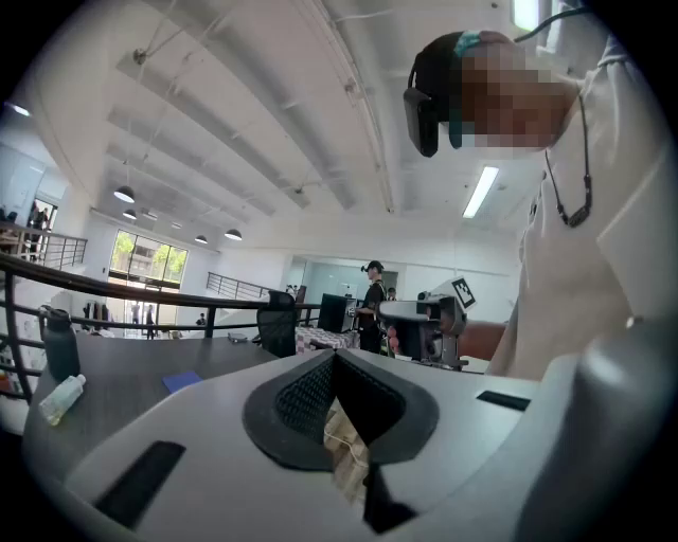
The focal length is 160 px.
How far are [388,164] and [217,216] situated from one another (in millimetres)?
6118

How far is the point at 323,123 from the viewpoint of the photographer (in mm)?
1941

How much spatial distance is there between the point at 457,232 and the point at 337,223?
2922 millimetres

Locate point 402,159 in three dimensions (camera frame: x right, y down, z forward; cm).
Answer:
(109.3, -185.0, 222.1)

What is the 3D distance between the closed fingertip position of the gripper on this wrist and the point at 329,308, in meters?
1.915

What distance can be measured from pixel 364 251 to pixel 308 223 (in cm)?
192.9

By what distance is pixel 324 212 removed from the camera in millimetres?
4431

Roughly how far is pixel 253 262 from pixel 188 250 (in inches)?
129.02

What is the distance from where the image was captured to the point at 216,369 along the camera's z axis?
1.982 ft

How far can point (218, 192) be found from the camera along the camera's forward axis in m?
3.923

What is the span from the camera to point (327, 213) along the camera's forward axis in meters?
4.381

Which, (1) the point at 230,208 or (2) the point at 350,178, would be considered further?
(1) the point at 230,208

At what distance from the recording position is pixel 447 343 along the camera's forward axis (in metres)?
0.224

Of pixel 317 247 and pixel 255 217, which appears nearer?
pixel 317 247

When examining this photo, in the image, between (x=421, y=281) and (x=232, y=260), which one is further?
(x=232, y=260)

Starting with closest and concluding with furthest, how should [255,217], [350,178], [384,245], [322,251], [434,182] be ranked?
[434,182], [350,178], [384,245], [322,251], [255,217]

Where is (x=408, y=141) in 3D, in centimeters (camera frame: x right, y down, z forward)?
(106.6, -191.1, 185.4)

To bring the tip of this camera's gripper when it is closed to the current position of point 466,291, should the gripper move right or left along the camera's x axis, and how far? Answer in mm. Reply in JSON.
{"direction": "right", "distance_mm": 237}

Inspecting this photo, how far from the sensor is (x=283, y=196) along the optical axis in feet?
13.658

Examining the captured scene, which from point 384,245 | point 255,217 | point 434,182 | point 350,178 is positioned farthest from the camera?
point 255,217

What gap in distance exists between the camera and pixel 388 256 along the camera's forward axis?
353.8cm

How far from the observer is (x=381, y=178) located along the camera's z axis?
101.53 inches

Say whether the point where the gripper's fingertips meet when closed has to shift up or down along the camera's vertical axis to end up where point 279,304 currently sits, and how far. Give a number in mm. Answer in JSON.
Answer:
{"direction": "down", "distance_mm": 257}

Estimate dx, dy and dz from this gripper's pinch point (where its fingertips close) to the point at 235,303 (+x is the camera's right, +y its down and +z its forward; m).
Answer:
(-0.855, 0.222, 1.105)

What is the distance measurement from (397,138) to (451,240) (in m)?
2.380

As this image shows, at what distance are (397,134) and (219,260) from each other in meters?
7.642

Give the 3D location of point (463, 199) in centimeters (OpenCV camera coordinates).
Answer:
(253.5, -142.3, 253.1)
